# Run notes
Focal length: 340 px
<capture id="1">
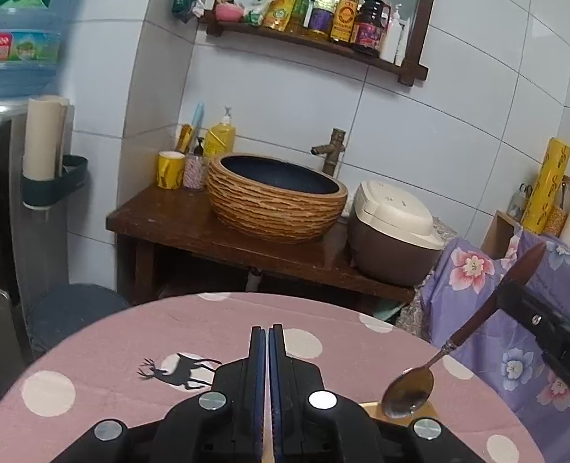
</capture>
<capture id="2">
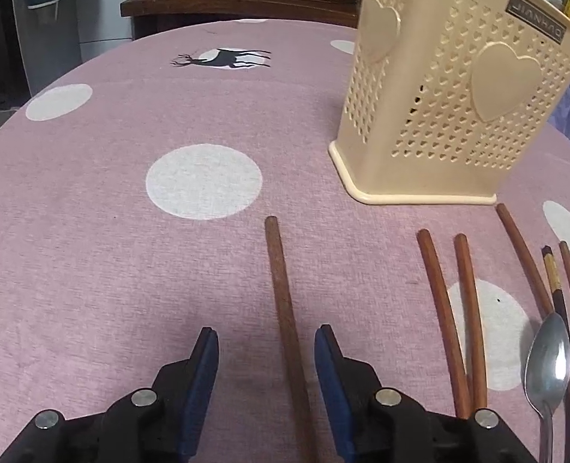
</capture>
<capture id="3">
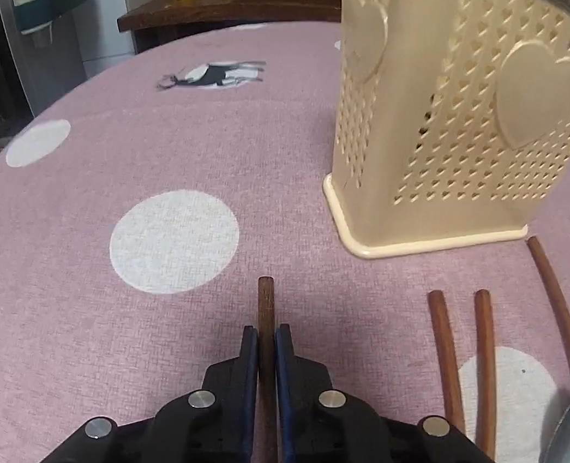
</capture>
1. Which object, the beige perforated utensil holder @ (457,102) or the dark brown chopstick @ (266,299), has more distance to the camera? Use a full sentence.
Checking the beige perforated utensil holder @ (457,102) against the dark brown chopstick @ (266,299), the farther from the camera turns out to be the dark brown chopstick.
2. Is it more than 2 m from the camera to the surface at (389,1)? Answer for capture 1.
No
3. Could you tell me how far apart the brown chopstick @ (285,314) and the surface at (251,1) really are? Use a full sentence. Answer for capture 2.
The surface at (251,1) lies at a distance from the brown chopstick @ (285,314) of about 0.686 m.
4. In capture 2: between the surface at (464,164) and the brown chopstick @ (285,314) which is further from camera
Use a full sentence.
Depth comparison of the surface at (464,164) and the brown chopstick @ (285,314): the farther is the surface at (464,164).
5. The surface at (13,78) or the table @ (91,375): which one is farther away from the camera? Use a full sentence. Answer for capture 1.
Checking the surface at (13,78) against the table @ (91,375), the farther from the camera turns out to be the surface at (13,78).
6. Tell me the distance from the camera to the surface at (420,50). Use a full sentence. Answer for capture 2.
The z-distance from the camera to the surface at (420,50) is 0.126 m.
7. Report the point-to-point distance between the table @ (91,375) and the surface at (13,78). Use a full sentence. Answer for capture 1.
The distance from the table @ (91,375) to the surface at (13,78) is 0.637 m.
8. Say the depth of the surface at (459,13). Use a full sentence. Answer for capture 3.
The picture puts the surface at (459,13) at a depth of 0.072 m.
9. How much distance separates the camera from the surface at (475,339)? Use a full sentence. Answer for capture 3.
The distance from the camera to the surface at (475,339) is 0.135 m.
